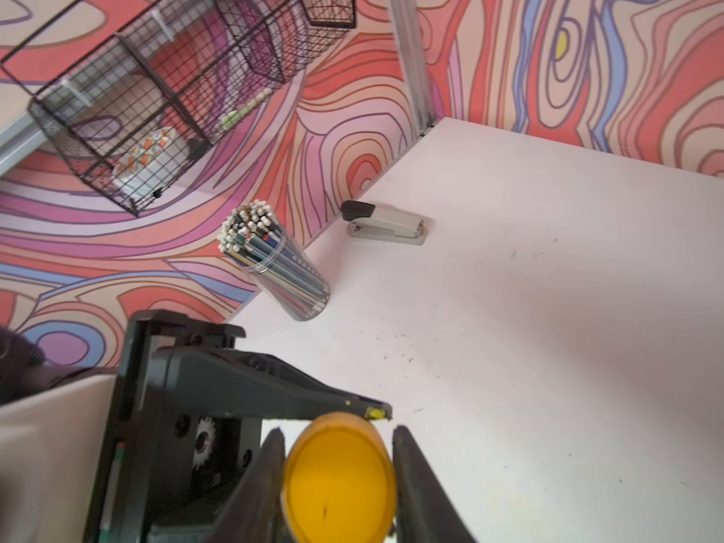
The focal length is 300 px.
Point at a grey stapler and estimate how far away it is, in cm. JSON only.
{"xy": [375, 223], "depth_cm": 51.4}
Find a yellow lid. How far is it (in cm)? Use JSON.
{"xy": [339, 476], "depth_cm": 8.4}
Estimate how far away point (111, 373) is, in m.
0.154
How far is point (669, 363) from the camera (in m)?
0.292
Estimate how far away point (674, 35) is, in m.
0.329
